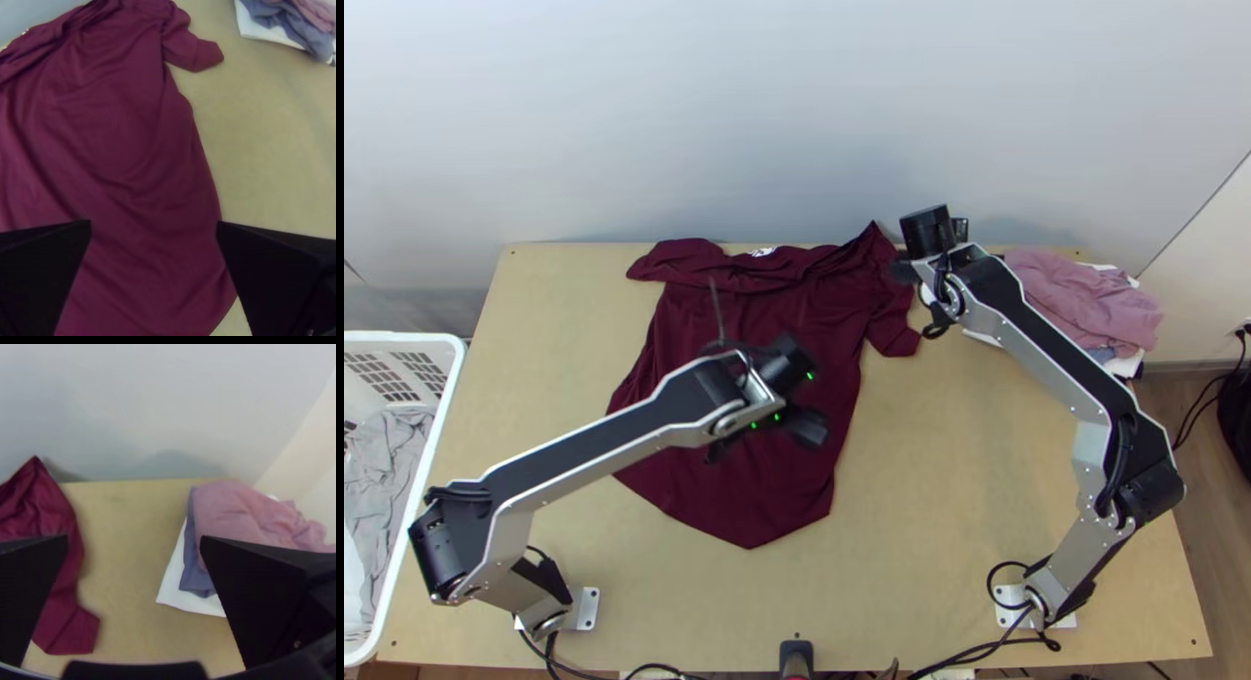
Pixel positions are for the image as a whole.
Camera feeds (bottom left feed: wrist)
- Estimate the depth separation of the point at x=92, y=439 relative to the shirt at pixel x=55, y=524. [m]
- 0.081 m
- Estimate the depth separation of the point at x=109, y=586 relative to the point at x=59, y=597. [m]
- 0.058 m
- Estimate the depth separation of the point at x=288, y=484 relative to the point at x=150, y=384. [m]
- 0.677 m
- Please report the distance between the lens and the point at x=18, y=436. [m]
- 0.262 m
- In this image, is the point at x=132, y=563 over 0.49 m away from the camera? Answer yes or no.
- no
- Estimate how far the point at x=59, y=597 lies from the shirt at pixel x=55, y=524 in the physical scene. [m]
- 0.098 m
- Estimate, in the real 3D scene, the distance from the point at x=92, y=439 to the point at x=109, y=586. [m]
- 0.243 m
